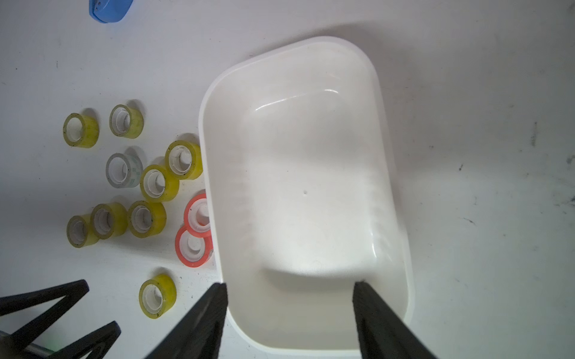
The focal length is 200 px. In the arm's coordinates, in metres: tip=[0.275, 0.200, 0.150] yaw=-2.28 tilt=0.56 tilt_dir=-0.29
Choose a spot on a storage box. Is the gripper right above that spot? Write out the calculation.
Storage box: pixel (295, 140)
Spot straight below the gripper: (317, 231)
Gap right in the picture ≈ -0.026 m
Gap up in the picture ≈ 0.098 m
Picture right, in the arm's axes = (cos(yaw), sin(yaw)) = (cos(-2.28), sin(-2.28)) = (-0.651, -0.759)
Picture up, in the arm's axes = (-sin(yaw), cos(yaw)) = (0.759, -0.651)
Move = gap right × picture right + gap up × picture up = -0.026 × (-0.651, -0.759) + 0.098 × (0.759, -0.651) = (0.091, -0.044) m
Target = tip + move = (0.275, 0.200) + (0.091, -0.044) = (0.366, 0.156) m
Length of the move = √(0.091² + (-0.044)²) = 0.101 m
Lined up (within 0.02 m)? 0.101 ≥ 0.02, so no
